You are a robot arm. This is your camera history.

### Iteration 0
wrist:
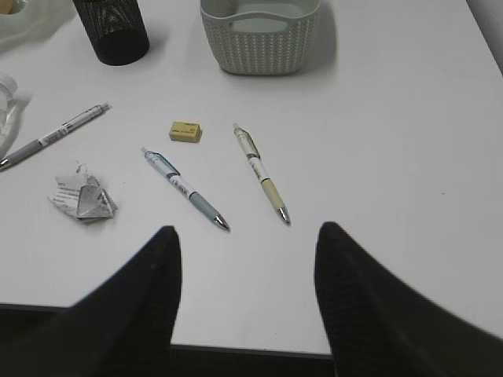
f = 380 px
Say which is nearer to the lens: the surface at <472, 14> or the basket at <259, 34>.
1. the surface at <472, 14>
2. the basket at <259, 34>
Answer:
2
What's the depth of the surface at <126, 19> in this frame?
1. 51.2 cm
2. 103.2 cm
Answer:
1
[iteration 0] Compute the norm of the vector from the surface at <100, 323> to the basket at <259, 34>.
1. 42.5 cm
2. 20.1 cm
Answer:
1
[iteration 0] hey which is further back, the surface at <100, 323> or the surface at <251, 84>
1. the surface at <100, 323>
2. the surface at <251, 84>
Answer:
2

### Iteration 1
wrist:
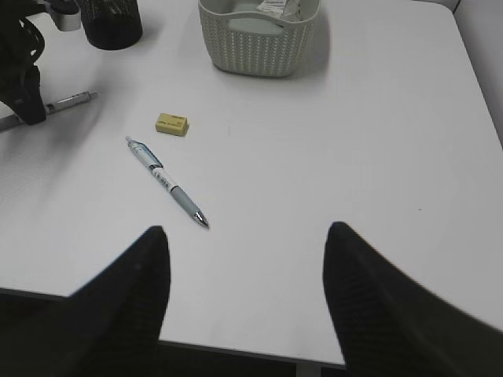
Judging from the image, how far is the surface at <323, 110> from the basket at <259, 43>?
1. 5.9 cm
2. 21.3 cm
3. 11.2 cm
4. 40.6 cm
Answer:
3
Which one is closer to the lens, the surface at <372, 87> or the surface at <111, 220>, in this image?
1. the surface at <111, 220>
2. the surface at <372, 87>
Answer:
1
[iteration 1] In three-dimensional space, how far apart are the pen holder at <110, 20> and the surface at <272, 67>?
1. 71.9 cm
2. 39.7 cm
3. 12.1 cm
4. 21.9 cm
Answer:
4
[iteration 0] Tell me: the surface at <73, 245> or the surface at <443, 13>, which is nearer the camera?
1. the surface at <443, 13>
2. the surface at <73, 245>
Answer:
2
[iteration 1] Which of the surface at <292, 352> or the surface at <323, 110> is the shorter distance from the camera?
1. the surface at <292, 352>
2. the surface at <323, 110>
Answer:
1
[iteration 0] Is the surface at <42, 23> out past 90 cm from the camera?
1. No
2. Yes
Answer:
1
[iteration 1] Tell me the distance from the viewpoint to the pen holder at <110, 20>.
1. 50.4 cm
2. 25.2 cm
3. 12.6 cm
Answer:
1
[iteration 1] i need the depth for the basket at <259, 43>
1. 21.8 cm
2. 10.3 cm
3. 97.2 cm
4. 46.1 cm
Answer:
4
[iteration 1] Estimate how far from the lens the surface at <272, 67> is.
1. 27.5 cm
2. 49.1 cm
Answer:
2
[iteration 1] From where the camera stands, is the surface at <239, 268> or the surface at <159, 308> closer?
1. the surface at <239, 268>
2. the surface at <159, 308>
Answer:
2
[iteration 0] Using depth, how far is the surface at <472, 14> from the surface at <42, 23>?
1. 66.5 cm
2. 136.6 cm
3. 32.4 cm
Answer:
1
